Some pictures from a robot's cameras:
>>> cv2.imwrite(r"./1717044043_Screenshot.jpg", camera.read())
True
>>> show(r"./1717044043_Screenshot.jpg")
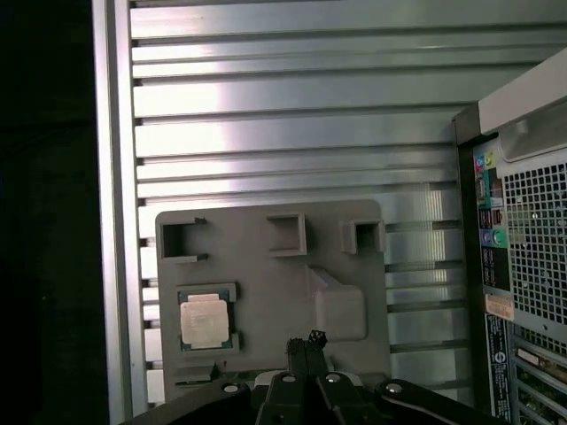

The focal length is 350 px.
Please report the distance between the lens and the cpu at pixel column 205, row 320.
Measured from the camera, the cpu at pixel column 205, row 320 is 32.0 cm away.

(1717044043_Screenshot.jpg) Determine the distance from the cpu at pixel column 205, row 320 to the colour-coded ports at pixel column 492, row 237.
The direct distance between the cpu at pixel column 205, row 320 and the colour-coded ports at pixel column 492, row 237 works out to 27.0 cm.

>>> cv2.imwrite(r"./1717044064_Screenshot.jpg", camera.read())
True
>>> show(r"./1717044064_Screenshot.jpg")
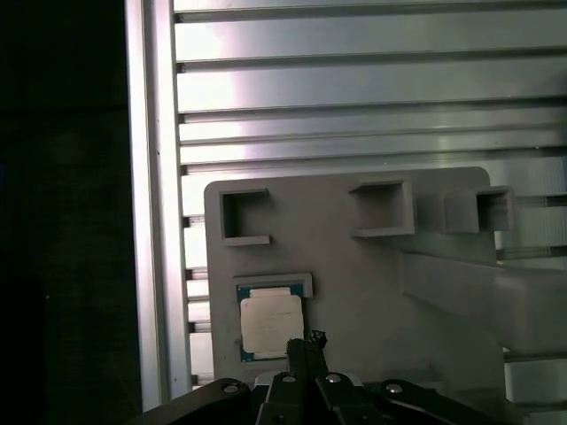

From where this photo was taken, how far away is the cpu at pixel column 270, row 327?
The estimated depth of the cpu at pixel column 270, row 327 from the camera is 24.4 cm.

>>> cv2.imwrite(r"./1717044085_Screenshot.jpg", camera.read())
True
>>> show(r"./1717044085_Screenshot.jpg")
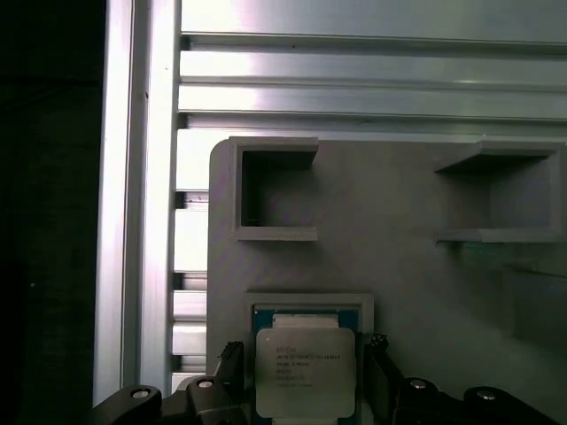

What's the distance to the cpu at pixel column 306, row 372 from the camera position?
The cpu at pixel column 306, row 372 is at a depth of 14.7 cm.

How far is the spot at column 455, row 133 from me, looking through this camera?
From where the picture was taken, the spot at column 455, row 133 is about 17.9 cm away.

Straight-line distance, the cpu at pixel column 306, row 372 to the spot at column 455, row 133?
The cpu at pixel column 306, row 372 and the spot at column 455, row 133 sit about 13.8 cm from each other.

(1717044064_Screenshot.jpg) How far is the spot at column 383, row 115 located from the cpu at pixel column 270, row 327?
The distance separating the spot at column 383, row 115 and the cpu at pixel column 270, row 327 is roughly 18.1 cm.

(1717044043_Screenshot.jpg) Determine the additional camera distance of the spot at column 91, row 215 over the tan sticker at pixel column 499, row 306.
Taking the tan sticker at pixel column 499, row 306 as the reference, the spot at column 91, row 215 is farther away by 86.4 cm.

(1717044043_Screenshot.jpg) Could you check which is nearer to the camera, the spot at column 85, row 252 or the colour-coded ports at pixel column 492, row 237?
Looking at the spot at column 85, row 252 and the colour-coded ports at pixel column 492, row 237, what sits nearer the lens is the colour-coded ports at pixel column 492, row 237.

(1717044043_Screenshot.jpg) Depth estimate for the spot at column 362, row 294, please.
By my estimate, the spot at column 362, row 294 is 20.2 cm from the camera.

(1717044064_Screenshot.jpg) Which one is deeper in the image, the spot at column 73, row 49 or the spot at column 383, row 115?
Depth comparison of the spot at column 383, row 115 and the spot at column 73, row 49: the farther is the spot at column 73, row 49.

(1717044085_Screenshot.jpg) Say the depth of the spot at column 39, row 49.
The spot at column 39, row 49 sits 101.2 cm from the camera.

